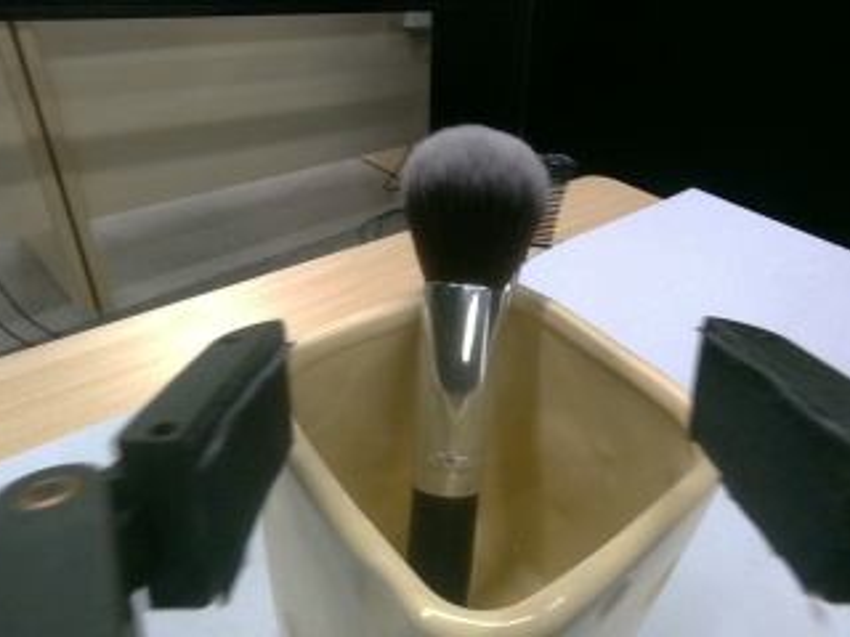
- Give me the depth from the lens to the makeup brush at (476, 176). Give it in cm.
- It's roughly 12.8 centimeters from the lens.
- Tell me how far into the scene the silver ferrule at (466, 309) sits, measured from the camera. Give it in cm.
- Around 13.2 centimeters.
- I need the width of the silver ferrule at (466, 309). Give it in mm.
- Approximately 17 millimeters.
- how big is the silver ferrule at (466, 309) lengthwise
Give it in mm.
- About 50 millimeters, I think.
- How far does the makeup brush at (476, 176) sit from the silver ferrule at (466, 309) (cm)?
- The distance is about 3.0 centimeters.
